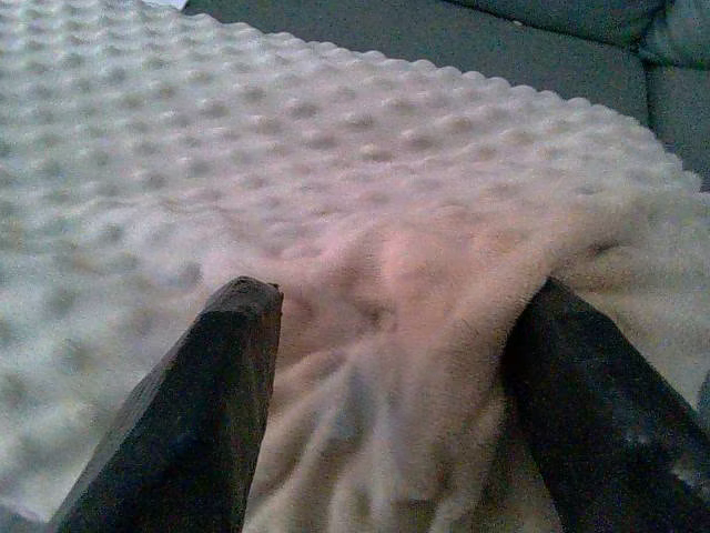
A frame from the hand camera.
> How far from the surface at (392, 466) is the surface at (276, 96)? In cm, please. Round it.
17
> Depth comparison between the surface at (242, 183) and the surface at (230, 39): which is farther?
surface at (230, 39)
> Less than 30 centimetres from the camera: is that where the surface at (26, 94) is? Reply YES or NO.
YES
> From where this photo was taken, how far away is the surface at (276, 96)? In cm, please. Round it.
20
> What distance separates the surface at (392, 466) from the camera? In cm, please. Round it.
9
> does the surface at (11, 156) sit further than 22 centimetres away from the lens
Reply YES or NO.
NO
> From the surface at (242, 183), how far is the surface at (230, 39)? In cm, please. Round it.
11
